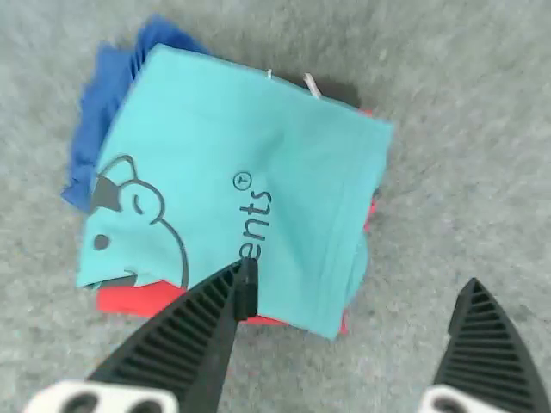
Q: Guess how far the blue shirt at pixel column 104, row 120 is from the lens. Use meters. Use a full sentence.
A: In camera coordinates, the blue shirt at pixel column 104, row 120 has a depth of 0.281 m.
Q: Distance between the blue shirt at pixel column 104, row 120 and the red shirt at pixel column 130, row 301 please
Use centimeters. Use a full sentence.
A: As the crow flies, the blue shirt at pixel column 104, row 120 to the red shirt at pixel column 130, row 301 is 13.4 cm.
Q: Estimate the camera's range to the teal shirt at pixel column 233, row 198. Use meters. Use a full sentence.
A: The z-distance from the camera to the teal shirt at pixel column 233, row 198 is 0.224 m.
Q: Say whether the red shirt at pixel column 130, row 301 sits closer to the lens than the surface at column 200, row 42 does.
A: Yes
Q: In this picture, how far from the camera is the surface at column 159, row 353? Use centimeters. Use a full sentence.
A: From the lens, the surface at column 159, row 353 is about 8.6 cm away.
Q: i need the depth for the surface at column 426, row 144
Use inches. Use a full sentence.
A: The surface at column 426, row 144 lies at roughly 11.8 in from the camera.
